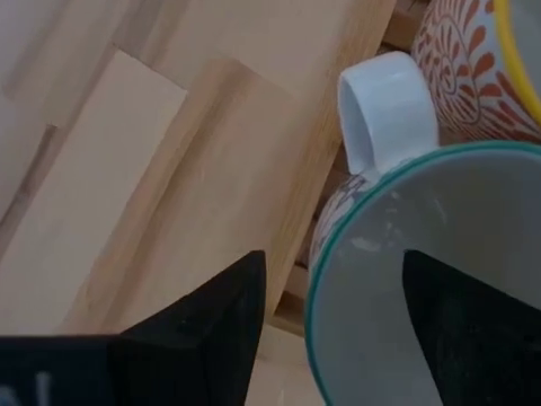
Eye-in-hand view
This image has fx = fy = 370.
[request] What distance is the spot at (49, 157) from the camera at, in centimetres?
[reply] 20.5 centimetres
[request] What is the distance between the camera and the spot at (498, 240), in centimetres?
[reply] 9.3 centimetres
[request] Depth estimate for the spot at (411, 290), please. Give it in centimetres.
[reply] 9.5 centimetres
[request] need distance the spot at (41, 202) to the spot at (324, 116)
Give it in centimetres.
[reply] 15.8 centimetres
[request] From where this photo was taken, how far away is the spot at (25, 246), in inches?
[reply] 8.4 inches
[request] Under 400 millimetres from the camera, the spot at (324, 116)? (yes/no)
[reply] yes
